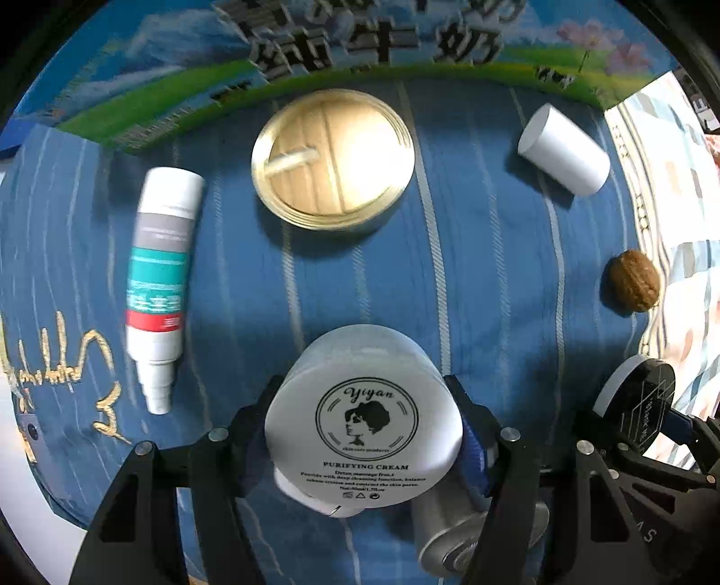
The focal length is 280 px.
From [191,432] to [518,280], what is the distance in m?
0.211

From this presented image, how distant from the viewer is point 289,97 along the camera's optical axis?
117 mm

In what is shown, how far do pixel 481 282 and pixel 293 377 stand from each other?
0.296 feet

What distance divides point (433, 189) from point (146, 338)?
17.2 cm

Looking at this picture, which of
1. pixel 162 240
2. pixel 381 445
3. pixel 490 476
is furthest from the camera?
pixel 162 240

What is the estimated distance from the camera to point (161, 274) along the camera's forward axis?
0.398 ft

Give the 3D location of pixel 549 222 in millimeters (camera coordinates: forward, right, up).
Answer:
(113, 96, 42)

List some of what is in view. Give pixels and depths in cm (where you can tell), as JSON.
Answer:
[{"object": "silver tin", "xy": [454, 531]}, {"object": "small white case", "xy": [315, 495], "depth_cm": 8.7}, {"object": "cardboard box", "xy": [342, 54]}, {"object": "white cap", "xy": [562, 148]}, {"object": "white spray bottle", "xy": [157, 279], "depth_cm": 12.1}, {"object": "blue striped cloth", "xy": [486, 252], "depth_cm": 11.5}]

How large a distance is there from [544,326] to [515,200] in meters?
0.065

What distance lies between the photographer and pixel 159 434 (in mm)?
141

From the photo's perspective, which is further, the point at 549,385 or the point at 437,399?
the point at 549,385

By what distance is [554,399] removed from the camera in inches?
4.98

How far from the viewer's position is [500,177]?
11.2 centimetres

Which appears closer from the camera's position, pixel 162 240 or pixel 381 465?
pixel 381 465

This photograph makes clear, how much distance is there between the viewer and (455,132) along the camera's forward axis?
0.358 feet

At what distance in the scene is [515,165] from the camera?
0.366 ft

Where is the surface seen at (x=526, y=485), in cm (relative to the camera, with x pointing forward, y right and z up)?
(5.0, 4.3, -4.7)

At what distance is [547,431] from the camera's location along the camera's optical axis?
0.429 feet
